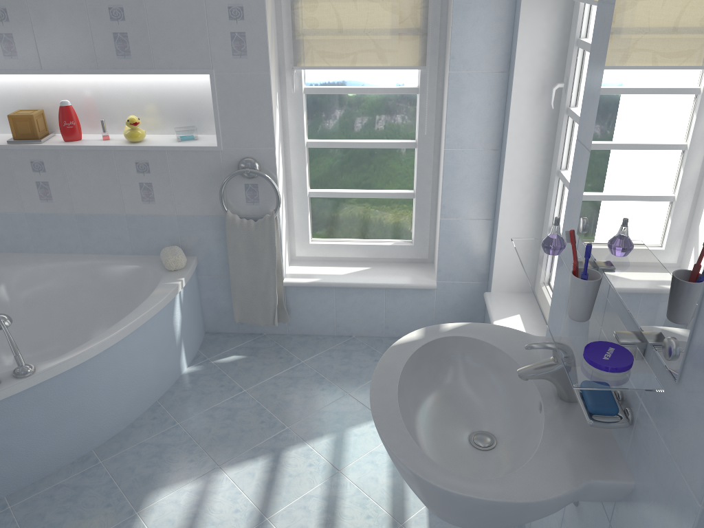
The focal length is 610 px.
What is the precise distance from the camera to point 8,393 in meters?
2.12

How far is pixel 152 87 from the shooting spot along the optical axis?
287 centimetres

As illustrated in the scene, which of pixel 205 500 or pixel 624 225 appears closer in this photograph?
pixel 624 225

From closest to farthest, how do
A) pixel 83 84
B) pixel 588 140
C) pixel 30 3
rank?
pixel 588 140 → pixel 30 3 → pixel 83 84

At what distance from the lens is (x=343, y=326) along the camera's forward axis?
3167 mm

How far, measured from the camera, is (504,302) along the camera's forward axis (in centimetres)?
282

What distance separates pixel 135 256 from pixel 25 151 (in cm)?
69

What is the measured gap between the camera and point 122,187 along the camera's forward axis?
2898 mm

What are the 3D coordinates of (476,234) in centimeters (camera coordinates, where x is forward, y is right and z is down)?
(289, 59, -14)

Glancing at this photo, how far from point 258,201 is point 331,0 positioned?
0.94m

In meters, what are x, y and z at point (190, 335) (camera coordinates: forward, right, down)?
(2.97, -0.79, 0.35)

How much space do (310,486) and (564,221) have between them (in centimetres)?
134

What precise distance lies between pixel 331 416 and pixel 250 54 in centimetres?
158

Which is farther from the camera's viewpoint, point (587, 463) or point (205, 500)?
point (205, 500)

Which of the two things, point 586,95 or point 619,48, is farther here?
point 586,95

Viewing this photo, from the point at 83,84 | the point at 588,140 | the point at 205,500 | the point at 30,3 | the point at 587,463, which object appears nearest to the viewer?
the point at 587,463

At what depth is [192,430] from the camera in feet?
8.39

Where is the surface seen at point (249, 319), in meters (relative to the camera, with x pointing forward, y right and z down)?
(3.11, -0.52, 0.28)

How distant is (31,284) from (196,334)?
0.82 metres

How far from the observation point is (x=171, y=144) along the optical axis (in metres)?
2.81

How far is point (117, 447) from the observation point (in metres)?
2.47

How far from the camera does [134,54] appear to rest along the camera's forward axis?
8.60 feet

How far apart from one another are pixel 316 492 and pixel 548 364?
1218 millimetres
